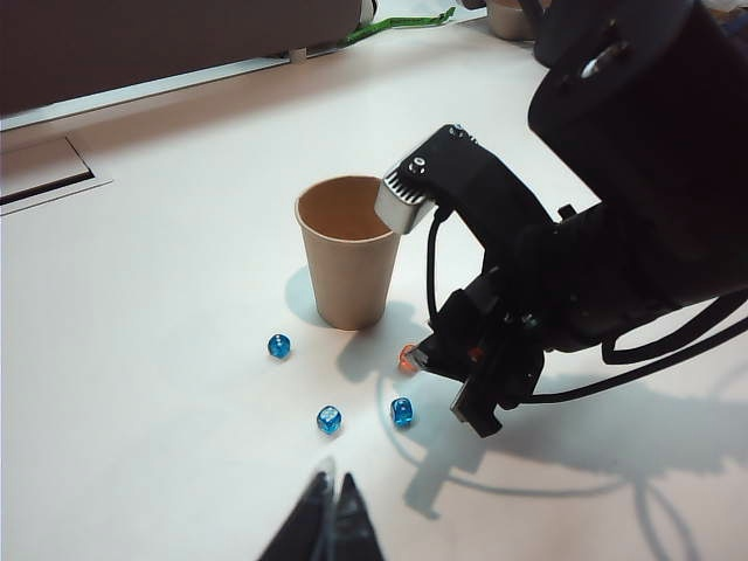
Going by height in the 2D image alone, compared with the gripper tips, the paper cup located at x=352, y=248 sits higher.
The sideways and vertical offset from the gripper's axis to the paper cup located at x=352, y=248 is 12 millimeters to the left and 58 millimeters down.
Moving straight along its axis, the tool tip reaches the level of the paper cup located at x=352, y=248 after 226 millimeters.
